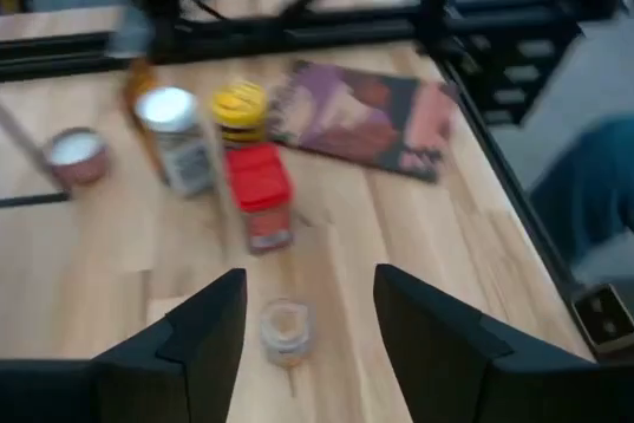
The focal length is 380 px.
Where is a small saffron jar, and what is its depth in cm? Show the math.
Pixel: (259, 179)
Edge pixels: (249, 146), (278, 246)
Size in pixels = sqrt((278 - 249)^2 + (246 - 146)^2) = 104 px
Actual size ≈ 9.4 cm
Distance from the camera = focal length * actual size / size in pixels = 380 * 9.4 / 104 = 34.3 cm
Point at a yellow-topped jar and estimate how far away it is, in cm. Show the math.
Pixel: (240, 99)
Edge pixels: (234, 83), (248, 143)
Size in pixels = sqrt((248 - 234)^2 + (143 - 83)^2) = 62 px
Actual size ≈ 5.4 cm
Distance from the camera = focal length * actual size / size in pixels = 380 * 5.4 / 62 = 33.1 cm
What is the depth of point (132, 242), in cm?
37.9
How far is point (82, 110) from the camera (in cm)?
49.4
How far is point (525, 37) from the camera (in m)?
0.548
